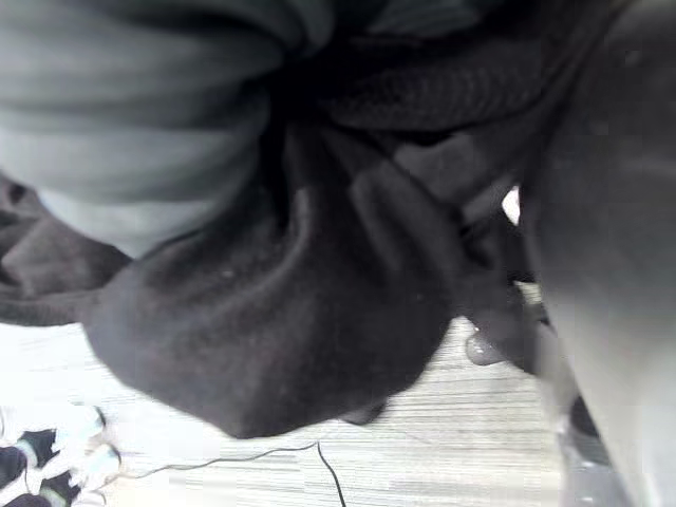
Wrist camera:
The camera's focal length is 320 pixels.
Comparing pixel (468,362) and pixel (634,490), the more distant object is pixel (468,362).
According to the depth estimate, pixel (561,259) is thirteen centimetres from the camera.
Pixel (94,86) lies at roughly five centimetres from the camera.
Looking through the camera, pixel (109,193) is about six centimetres away.
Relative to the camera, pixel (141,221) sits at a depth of seven centimetres.
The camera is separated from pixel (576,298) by thirteen centimetres.
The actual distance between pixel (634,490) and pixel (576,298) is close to seven centimetres.
